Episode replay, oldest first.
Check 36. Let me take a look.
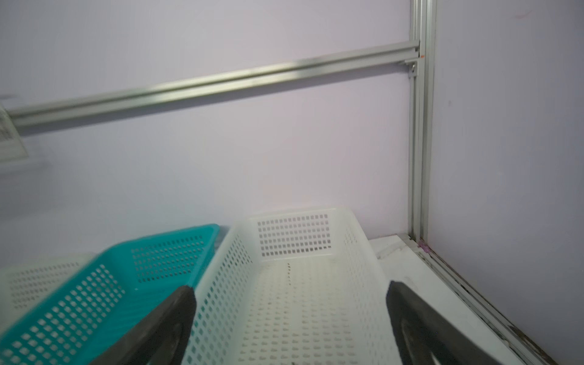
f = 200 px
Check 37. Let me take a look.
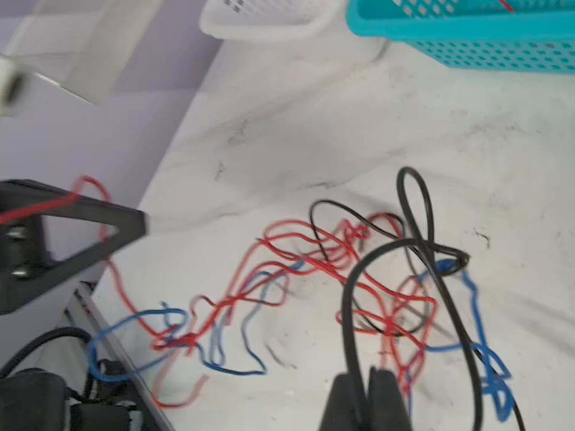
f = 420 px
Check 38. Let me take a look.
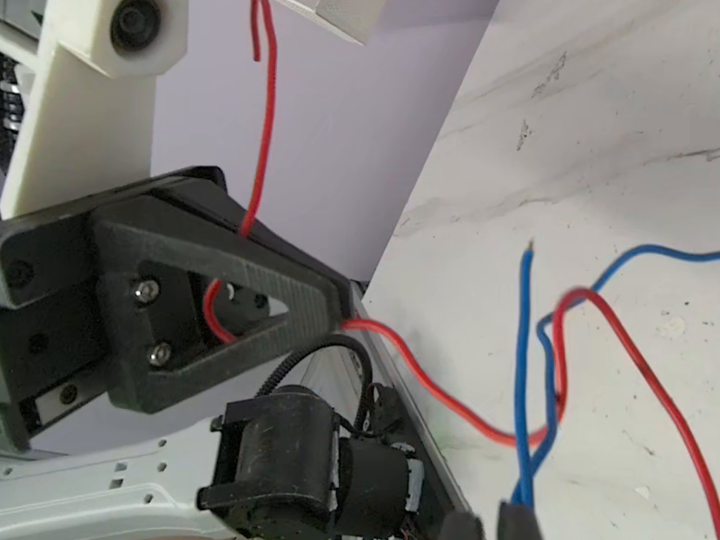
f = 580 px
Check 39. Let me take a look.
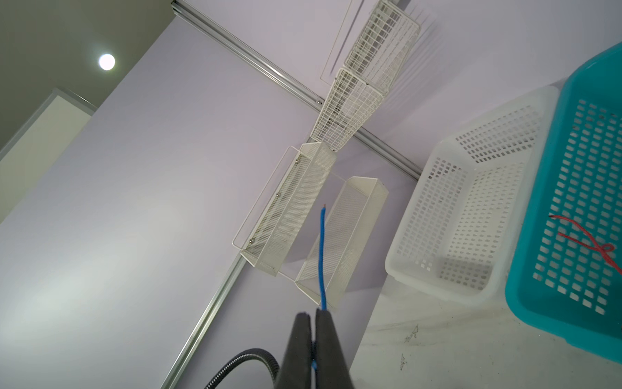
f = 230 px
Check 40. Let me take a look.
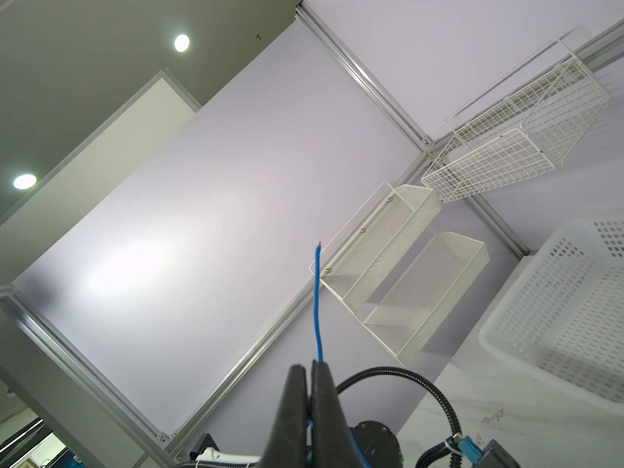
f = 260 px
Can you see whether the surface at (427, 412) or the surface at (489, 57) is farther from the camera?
surface at (427, 412)

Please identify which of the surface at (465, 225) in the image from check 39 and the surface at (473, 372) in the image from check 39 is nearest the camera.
surface at (473, 372) in the image from check 39

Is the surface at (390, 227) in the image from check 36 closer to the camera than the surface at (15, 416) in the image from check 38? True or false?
False.

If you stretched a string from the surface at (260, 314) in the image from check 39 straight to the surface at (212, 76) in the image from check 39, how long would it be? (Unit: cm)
67.0

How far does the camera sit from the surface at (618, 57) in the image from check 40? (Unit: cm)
38.4

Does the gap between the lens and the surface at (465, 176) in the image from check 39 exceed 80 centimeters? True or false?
False.

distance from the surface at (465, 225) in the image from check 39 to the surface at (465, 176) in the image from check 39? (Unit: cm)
12.5

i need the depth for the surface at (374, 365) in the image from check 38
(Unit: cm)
62.5

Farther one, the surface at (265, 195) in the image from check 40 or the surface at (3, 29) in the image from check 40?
surface at (3, 29) in the image from check 40

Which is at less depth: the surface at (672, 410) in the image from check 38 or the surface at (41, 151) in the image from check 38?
surface at (41, 151) in the image from check 38

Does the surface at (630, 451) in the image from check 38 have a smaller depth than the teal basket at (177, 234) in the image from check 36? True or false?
True.

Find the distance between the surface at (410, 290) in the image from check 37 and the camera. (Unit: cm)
32.6

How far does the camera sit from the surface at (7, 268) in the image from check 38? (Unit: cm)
18.8

